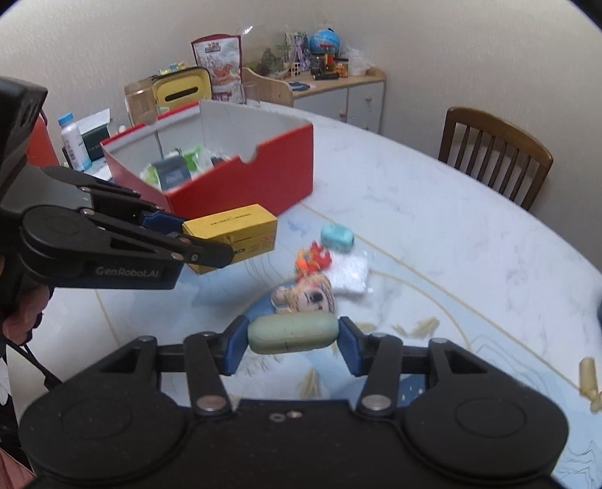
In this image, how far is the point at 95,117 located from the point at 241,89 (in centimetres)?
43.0

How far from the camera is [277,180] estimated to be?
327mm

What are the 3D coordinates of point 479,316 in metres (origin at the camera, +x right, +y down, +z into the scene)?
(0.202, 0.065, 0.254)

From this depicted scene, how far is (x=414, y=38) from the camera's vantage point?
0.798 m

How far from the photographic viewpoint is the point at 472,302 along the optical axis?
267 mm

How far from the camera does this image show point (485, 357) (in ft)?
0.726

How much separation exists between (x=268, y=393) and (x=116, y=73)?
2.976 ft

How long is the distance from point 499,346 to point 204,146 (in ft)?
1.950

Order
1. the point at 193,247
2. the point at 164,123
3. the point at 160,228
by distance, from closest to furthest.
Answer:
the point at 193,247 → the point at 160,228 → the point at 164,123

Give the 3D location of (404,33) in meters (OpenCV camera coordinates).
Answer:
(0.445, -0.919, 0.810)

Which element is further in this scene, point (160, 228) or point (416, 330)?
point (416, 330)

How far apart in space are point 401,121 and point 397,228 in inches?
39.53

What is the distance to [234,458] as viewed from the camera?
1.59 inches

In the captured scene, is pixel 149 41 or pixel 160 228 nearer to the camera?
pixel 160 228

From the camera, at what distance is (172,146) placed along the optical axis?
0.461 m

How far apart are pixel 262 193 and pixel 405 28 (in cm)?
109.3

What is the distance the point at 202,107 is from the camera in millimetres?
458

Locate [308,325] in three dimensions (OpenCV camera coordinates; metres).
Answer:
(0.006, 0.034, 0.136)

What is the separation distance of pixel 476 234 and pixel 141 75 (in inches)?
37.59

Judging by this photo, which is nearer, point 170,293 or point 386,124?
point 170,293

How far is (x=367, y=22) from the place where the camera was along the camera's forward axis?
0.871m

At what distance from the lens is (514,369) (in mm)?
206

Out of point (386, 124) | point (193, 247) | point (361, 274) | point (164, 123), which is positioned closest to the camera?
point (193, 247)
